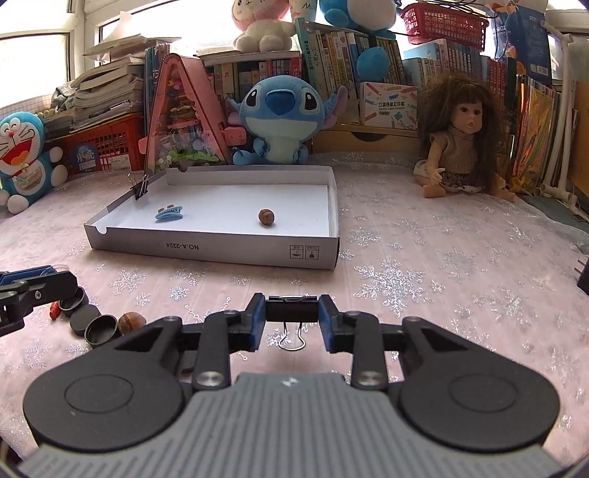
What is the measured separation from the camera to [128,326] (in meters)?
0.175

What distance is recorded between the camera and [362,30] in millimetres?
479

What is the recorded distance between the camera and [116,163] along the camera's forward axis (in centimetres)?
55.0

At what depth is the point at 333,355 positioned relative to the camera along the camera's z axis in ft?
0.582

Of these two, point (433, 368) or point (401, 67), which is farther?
point (401, 67)

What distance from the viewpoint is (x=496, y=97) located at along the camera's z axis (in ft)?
1.168

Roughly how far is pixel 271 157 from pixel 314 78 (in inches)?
9.34

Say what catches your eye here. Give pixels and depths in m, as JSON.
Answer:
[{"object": "brown nut", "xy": [266, 216], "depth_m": 0.324}, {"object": "blue hair clip", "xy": [168, 213], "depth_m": 0.340}, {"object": "snowflake-patterned counter", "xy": [423, 264], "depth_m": 0.262}, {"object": "shallow white cardboard box", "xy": [333, 220], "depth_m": 0.299}, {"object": "black binder clip", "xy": [292, 312], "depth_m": 0.140}]

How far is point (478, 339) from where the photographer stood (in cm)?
17.3

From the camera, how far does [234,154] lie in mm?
455

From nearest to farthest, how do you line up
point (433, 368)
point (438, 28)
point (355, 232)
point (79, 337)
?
point (433, 368), point (79, 337), point (355, 232), point (438, 28)

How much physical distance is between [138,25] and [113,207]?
0.510 meters

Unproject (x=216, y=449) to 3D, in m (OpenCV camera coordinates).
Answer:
(-0.013, 0.038, 0.036)

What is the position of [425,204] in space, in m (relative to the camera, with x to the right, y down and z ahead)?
(0.207, -0.046, 0.389)

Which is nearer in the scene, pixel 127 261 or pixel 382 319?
pixel 382 319

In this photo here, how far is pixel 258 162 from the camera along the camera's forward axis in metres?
0.456

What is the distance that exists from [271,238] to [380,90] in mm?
433

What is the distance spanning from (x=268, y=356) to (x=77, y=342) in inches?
6.52
